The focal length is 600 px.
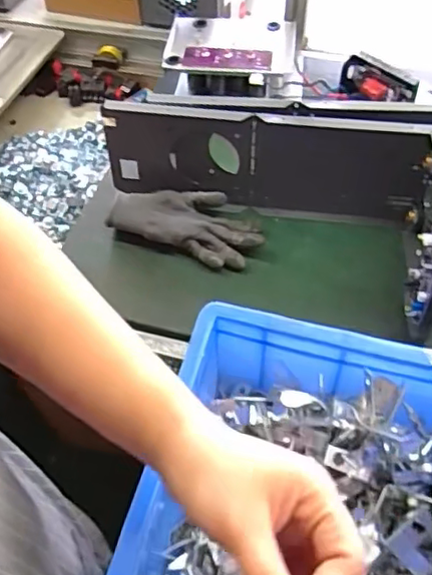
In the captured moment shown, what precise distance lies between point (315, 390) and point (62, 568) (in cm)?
24.7

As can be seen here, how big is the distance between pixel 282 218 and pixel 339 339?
0.304 m

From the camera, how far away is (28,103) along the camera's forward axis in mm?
1074

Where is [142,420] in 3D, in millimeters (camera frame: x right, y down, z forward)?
(-40, 70, 331)

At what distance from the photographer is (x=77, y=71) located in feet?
3.512

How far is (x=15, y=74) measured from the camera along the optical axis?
1017 millimetres

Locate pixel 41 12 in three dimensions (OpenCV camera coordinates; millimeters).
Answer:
(-341, -539, 1112)

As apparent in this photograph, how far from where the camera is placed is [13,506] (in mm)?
321

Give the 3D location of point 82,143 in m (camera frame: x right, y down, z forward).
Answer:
(-0.221, -0.241, 0.968)

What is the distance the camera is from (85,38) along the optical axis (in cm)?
109.0

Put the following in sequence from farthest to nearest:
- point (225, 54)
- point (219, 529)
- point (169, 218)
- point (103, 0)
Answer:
point (103, 0)
point (225, 54)
point (169, 218)
point (219, 529)

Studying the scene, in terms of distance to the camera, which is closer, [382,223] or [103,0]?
[382,223]

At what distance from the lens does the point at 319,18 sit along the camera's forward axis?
1339 mm

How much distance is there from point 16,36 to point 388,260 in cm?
81.2

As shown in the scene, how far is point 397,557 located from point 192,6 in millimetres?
910

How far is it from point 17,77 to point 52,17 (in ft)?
0.608

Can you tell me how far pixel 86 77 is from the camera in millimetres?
1067

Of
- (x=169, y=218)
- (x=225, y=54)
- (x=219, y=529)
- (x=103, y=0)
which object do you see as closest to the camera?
(x=219, y=529)

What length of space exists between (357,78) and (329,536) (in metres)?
0.672

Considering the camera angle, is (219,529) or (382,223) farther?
(382,223)

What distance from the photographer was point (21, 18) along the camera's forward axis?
1.106m

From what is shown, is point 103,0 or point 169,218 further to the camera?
point 103,0

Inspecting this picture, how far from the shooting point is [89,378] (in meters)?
0.343
